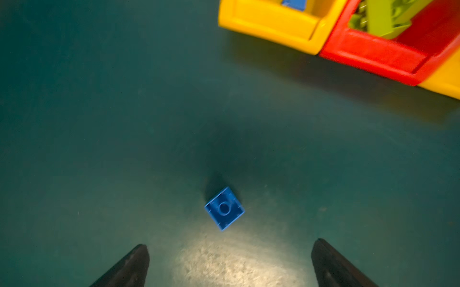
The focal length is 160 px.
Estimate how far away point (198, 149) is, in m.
0.20
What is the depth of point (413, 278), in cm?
19.8
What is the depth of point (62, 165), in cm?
18.9
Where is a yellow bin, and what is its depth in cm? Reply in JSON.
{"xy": [273, 22], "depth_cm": 17.4}
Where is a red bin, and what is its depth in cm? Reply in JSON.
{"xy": [405, 59], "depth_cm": 17.3}
